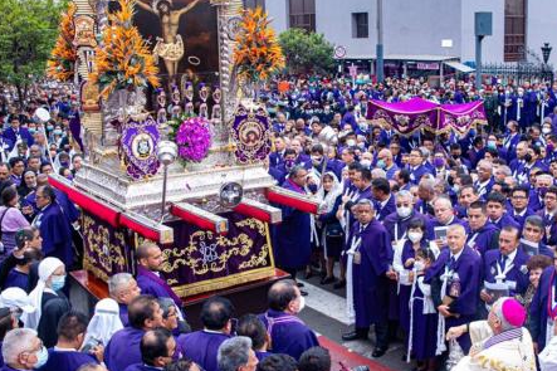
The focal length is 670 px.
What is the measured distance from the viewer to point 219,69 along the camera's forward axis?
8603 mm

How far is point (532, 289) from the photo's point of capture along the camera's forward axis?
20.7 feet

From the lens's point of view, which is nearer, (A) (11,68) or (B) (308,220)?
(B) (308,220)

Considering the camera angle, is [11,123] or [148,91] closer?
[148,91]

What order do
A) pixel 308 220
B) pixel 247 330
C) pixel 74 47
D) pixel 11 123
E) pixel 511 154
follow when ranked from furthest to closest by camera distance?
pixel 11 123 > pixel 511 154 > pixel 308 220 > pixel 74 47 > pixel 247 330

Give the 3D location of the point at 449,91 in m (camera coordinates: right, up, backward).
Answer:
(6.13, 3.38, -23.39)

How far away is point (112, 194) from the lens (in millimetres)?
8013

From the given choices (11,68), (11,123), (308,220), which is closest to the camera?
(308,220)

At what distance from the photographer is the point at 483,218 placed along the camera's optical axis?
24.8 feet

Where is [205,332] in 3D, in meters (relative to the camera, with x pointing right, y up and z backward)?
(-0.54, -1.11, -5.14)

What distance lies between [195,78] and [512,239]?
171 inches

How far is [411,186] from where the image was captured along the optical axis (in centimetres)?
1033

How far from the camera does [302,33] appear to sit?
3506cm

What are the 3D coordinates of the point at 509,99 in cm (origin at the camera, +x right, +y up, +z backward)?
(755, 279, -2115)

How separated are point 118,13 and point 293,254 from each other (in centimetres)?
428

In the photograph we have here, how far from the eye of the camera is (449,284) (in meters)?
6.79

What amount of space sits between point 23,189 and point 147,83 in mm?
3717

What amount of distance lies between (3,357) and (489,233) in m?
5.11

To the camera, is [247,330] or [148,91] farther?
[148,91]

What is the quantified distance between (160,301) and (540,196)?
6208 millimetres

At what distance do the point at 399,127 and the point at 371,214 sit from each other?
25.7 feet

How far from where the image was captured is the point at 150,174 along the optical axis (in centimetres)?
780

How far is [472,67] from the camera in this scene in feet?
103
